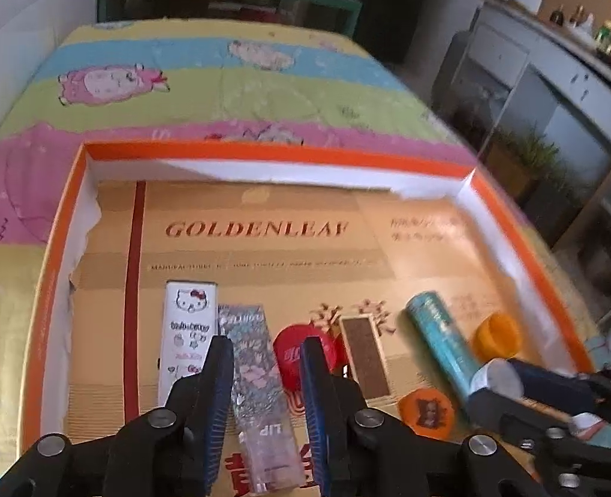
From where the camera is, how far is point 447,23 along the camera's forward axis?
1.900 meters

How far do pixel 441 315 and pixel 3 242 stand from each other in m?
0.254

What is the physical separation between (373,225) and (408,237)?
0.026 m

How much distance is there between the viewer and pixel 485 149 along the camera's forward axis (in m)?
1.338

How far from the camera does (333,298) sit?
0.197 meters

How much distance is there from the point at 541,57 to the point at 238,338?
56.24 inches

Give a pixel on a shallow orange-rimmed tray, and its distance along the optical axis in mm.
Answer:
(60,272), 147 mm

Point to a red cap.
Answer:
(292, 353)

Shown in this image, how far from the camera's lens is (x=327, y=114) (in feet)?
1.159

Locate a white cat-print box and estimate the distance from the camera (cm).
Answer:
(186,338), 14.7 cm

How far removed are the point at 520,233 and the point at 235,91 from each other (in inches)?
11.42

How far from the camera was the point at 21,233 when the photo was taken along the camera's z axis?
6.73 inches

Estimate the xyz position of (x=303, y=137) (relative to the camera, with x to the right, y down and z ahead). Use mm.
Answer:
(-1, -94, 305)

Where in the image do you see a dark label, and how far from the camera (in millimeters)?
[427, 413], 153 millimeters

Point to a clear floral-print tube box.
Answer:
(261, 398)

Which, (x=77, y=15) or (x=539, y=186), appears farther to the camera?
(x=539, y=186)

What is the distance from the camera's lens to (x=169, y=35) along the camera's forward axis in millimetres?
439

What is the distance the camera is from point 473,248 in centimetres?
26.3

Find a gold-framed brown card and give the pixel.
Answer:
(364, 350)

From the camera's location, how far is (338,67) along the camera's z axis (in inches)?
18.65

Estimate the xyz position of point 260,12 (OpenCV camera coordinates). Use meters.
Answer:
(-0.192, -1.149, 1.530)

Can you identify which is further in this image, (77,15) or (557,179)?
(557,179)

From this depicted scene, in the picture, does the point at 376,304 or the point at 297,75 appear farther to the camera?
the point at 297,75
